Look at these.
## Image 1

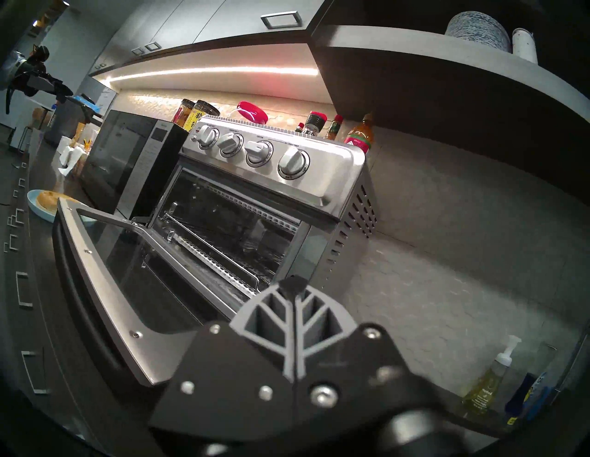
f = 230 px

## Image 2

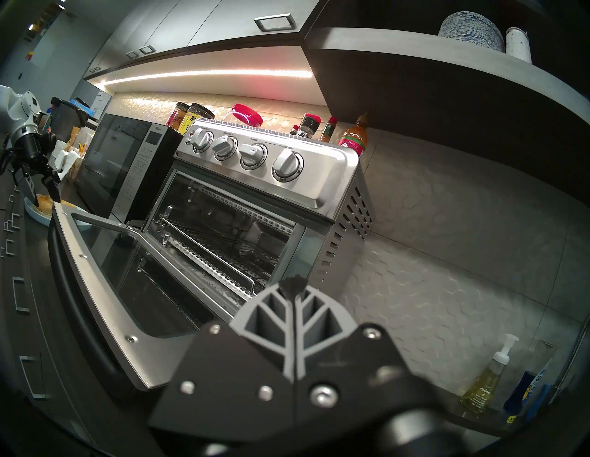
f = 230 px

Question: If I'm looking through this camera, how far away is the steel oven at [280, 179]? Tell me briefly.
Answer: 33.2 centimetres from the camera.

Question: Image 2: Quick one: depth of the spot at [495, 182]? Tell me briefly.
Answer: Its depth is about 52.1 centimetres.

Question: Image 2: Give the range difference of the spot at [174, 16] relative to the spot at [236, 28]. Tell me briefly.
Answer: 24.3 centimetres, approximately.

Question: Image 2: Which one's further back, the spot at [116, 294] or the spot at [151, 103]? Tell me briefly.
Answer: The spot at [151, 103] is the farther one.

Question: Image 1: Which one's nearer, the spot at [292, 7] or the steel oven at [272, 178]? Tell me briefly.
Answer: The steel oven at [272, 178] is closer to the camera.

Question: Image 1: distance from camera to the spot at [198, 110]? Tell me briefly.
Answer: The depth is 77.2 centimetres.

